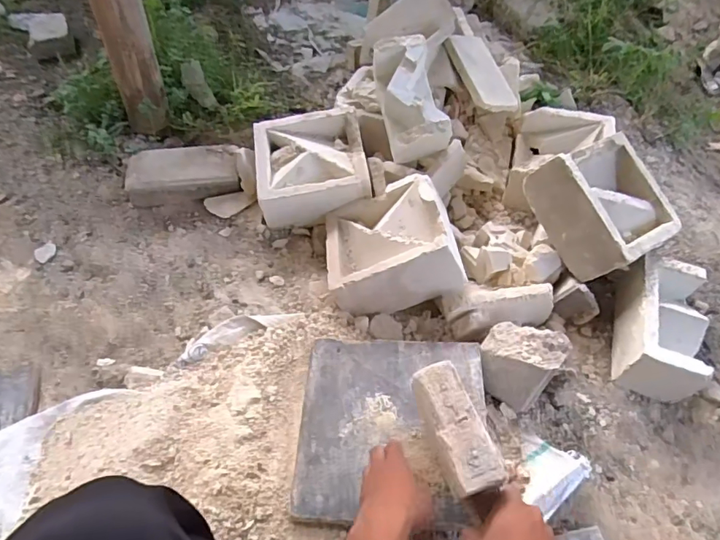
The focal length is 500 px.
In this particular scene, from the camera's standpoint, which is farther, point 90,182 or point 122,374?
point 90,182

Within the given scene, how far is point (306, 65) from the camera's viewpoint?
1313mm

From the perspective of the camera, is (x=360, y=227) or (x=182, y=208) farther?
(x=182, y=208)

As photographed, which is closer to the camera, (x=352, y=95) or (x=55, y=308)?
(x=55, y=308)

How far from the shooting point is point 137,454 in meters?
0.647

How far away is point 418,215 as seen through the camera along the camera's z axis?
0.825 metres

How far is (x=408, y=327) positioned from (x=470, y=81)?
0.552 meters

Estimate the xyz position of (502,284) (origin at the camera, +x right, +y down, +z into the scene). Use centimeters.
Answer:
(23.7, 2.5, 84.1)

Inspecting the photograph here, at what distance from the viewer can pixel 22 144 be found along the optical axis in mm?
1110

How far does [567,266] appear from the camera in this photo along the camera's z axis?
2.772 feet

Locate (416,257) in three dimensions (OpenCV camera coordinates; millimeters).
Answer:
(84, -19, 741)

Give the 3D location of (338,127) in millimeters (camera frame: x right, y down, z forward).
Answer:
(-41, -279, 987)

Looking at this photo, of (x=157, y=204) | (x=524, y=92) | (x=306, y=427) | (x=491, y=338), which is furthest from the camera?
(x=524, y=92)

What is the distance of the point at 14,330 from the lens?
815 mm

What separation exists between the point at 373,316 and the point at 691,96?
4.766 ft

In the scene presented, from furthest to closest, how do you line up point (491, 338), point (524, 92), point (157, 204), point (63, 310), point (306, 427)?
point (524, 92) → point (157, 204) → point (63, 310) → point (491, 338) → point (306, 427)

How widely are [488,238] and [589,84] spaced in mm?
589

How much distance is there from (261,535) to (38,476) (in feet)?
1.078

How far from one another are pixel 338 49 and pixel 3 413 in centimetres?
112.4

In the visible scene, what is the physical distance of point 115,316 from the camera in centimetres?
83.2

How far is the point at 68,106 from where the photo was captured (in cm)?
113.0

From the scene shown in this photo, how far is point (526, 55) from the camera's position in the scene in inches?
52.09

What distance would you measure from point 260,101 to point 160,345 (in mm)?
547
